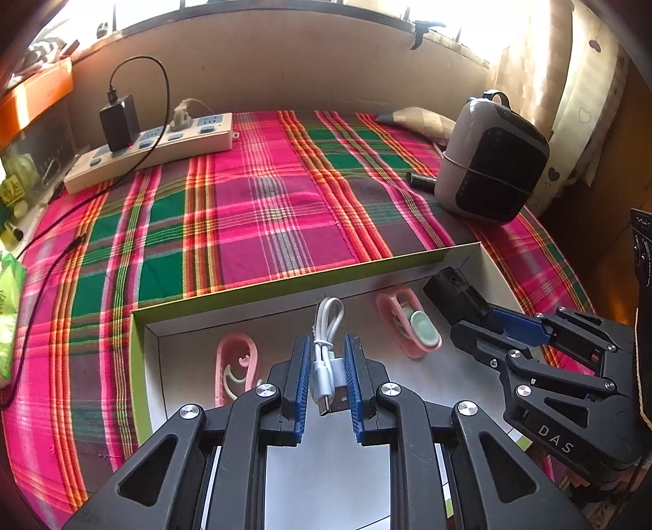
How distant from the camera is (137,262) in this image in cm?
15.7

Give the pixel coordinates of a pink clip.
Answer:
(236, 367)

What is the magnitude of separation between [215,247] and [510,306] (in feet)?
0.742

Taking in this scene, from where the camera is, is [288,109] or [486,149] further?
[288,109]

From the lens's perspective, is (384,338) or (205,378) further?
(384,338)

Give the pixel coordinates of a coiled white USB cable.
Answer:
(326,354)

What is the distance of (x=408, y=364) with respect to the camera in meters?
0.145

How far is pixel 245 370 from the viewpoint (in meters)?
0.118

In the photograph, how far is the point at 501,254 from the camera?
0.225 meters

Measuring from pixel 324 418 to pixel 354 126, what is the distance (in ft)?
1.285

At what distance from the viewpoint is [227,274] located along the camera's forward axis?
0.537 feet

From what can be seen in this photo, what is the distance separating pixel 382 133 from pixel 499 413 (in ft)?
1.303

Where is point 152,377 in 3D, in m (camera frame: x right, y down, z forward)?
(-0.094, 0.054, 0.105)

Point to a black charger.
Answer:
(120, 124)

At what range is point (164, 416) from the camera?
101 millimetres

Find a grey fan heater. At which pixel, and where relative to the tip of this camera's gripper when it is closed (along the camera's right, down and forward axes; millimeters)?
[491, 162], offset (155, -142, 48)

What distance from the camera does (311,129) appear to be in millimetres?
316

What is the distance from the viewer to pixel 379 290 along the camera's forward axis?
0.561 ft

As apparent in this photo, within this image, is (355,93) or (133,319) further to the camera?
(355,93)

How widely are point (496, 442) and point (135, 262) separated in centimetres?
23.3

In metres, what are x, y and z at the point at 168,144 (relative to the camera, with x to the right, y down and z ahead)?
(-0.182, -0.154, 0.219)
